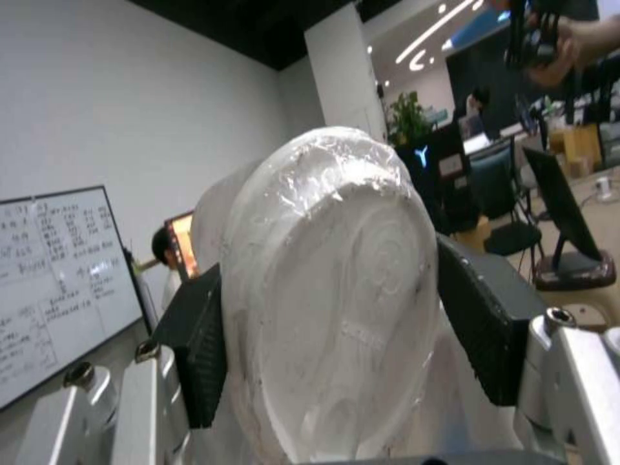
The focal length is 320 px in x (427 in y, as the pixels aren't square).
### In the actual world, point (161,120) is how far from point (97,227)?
My estimate is 120 cm.

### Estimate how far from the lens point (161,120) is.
That's 322 cm.

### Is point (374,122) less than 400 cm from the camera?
Nope

